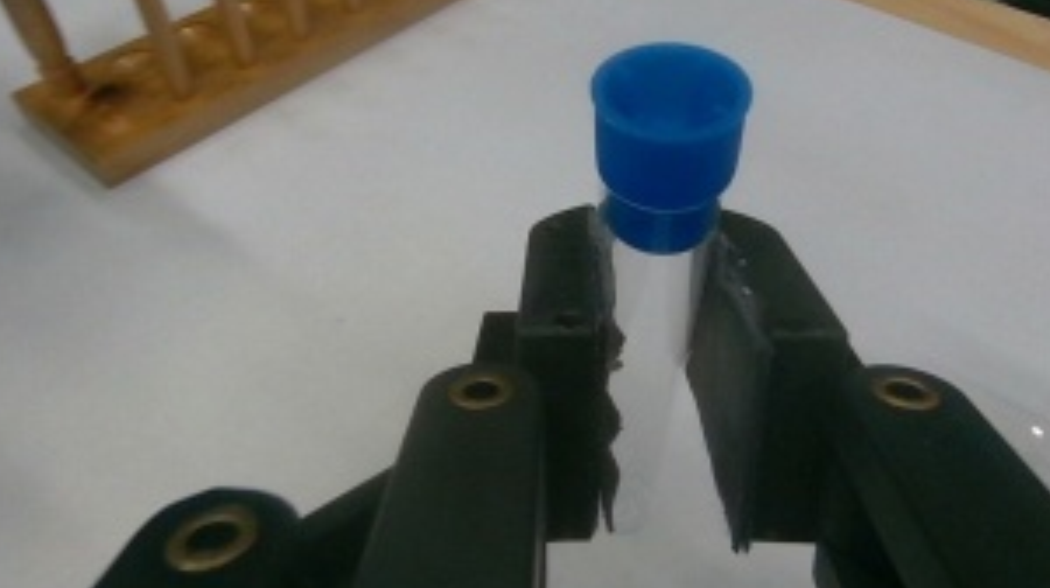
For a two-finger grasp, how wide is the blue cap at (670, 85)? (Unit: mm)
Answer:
14 millimetres.
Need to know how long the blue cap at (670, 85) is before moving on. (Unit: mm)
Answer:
21 millimetres.
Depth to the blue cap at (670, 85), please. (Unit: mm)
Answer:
76 millimetres.
